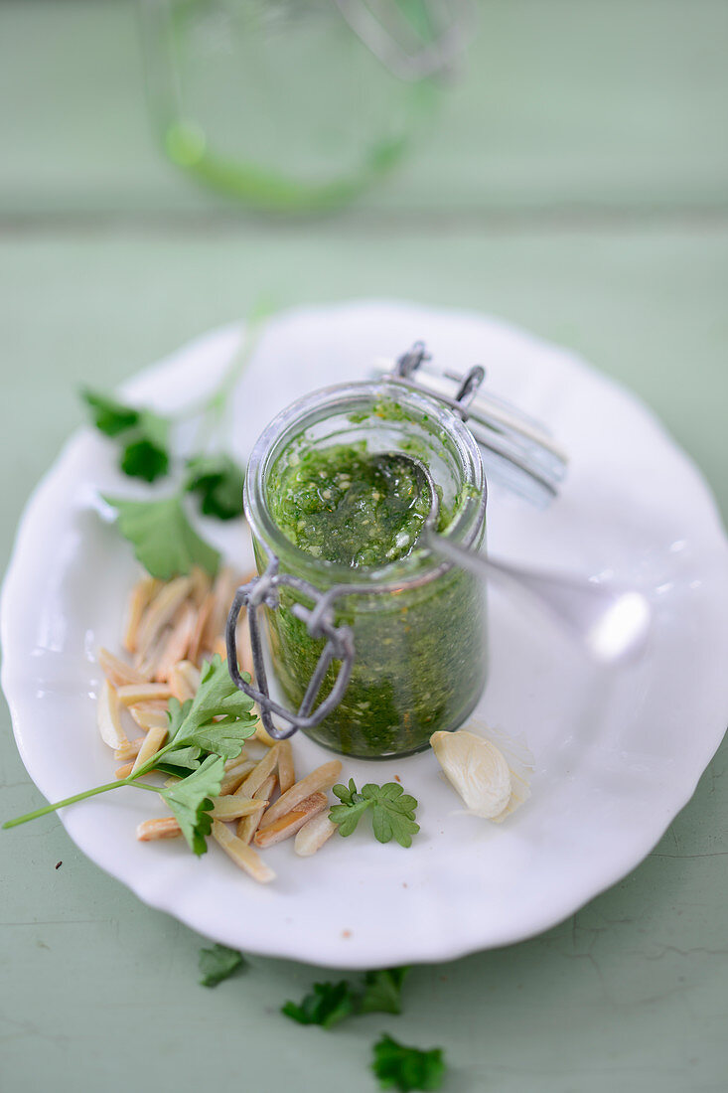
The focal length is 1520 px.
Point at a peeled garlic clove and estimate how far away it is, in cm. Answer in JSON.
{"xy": [474, 771], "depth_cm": 35.8}
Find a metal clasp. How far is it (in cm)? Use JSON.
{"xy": [315, 629], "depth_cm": 32.7}
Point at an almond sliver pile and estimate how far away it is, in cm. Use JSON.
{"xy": [176, 674], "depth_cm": 38.2}
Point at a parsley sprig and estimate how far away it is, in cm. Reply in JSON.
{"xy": [193, 473], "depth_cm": 42.8}
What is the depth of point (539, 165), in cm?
53.1
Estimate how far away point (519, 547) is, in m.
0.41
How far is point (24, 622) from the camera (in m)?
0.39
